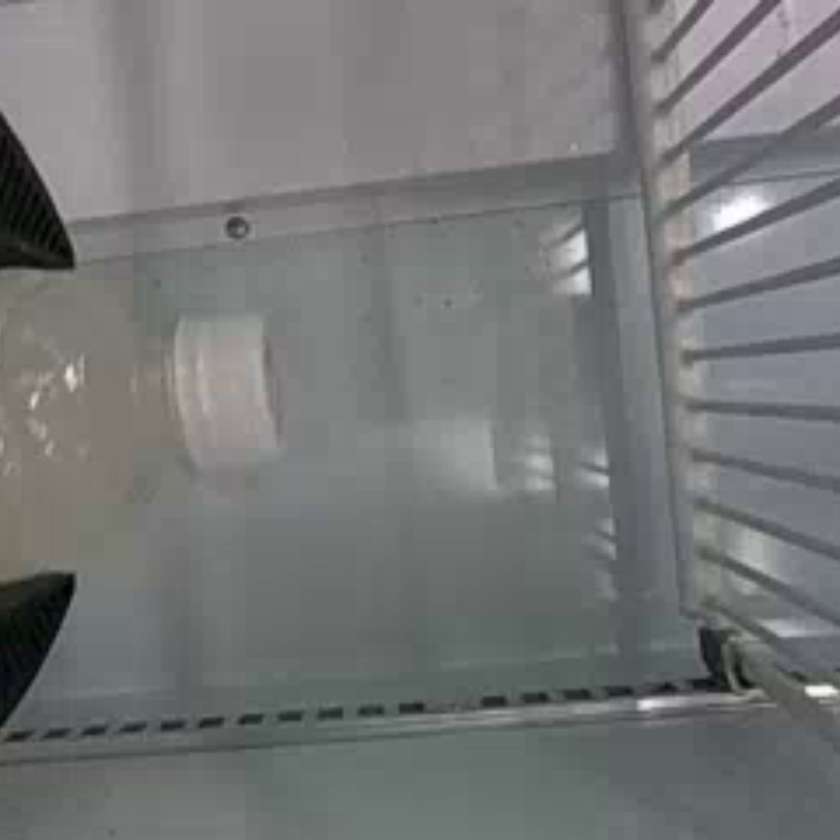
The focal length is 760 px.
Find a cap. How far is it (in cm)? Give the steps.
Location: (218, 355)
Edges: (214, 319), (234, 468)
Size in the image = sqrt((234 - 214)^2 + (468 - 319)^2) = 150 px
True size: about 3.0 cm
Depth = focal length * true size / size in the image = 760 * 3.0 / 150 = 15.2 cm
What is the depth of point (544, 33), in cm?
27.2
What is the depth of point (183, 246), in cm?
30.4
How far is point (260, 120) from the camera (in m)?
0.28
